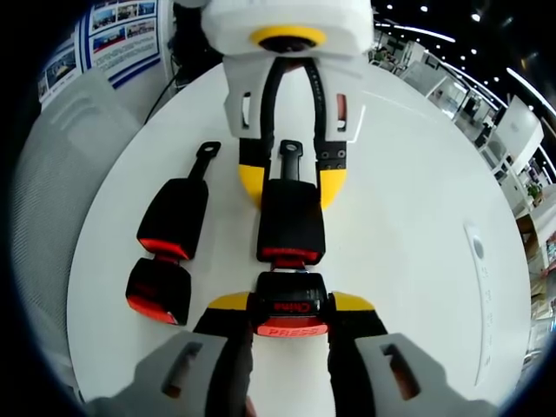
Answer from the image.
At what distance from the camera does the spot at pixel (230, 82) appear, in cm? 10.1
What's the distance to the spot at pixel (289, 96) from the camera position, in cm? 32.6
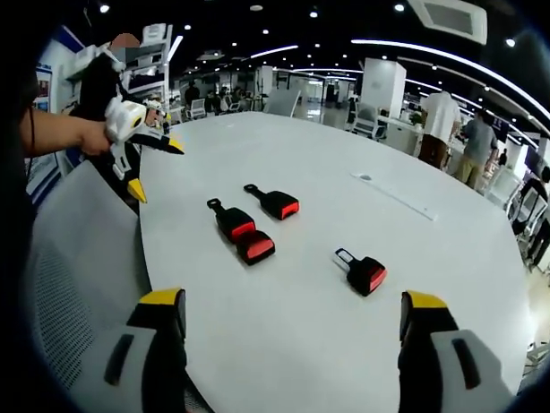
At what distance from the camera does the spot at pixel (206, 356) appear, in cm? 15.8
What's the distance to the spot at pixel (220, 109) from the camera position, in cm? 530.2
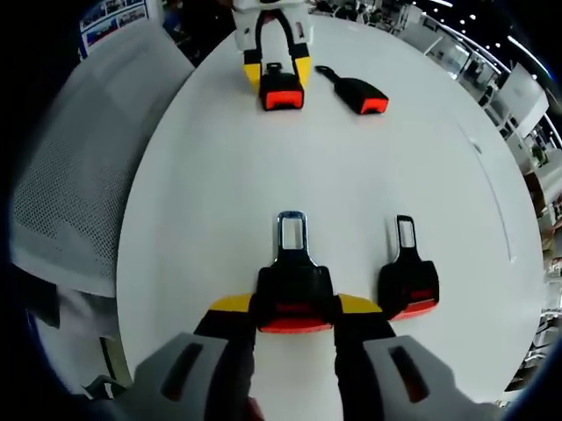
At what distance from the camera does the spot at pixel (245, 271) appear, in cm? 13.3
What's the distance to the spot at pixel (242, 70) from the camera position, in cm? 25.4
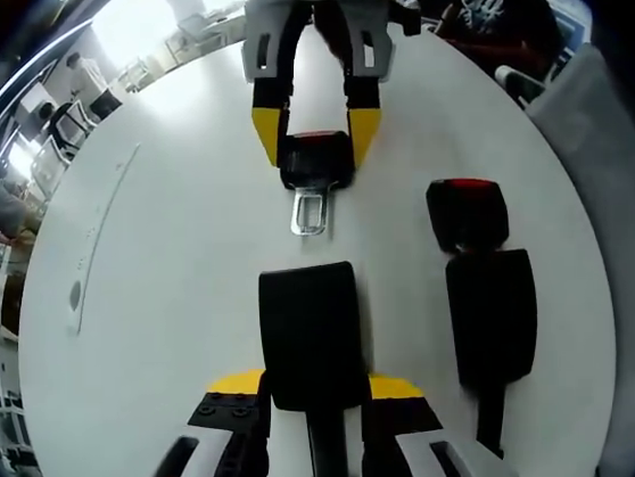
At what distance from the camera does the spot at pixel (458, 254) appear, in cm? 13.0
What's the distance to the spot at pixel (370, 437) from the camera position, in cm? 5.6
